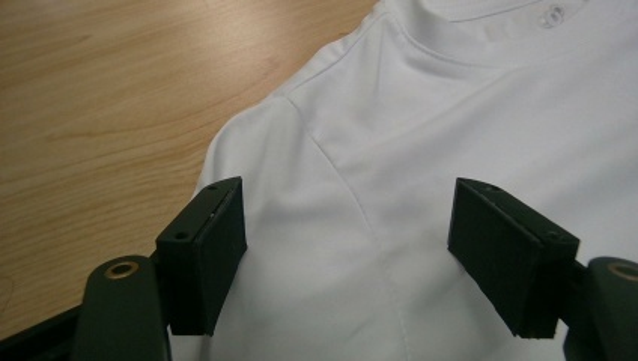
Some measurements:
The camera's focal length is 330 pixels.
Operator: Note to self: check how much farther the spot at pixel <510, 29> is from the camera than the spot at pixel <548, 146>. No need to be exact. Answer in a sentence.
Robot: The gap is 35 mm.
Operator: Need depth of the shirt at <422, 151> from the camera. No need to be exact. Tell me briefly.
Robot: Looks like 126 mm.
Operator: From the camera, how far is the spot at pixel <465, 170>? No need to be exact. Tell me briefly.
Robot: About 122 mm.
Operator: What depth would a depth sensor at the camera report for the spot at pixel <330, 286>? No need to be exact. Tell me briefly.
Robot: Close to 101 mm.
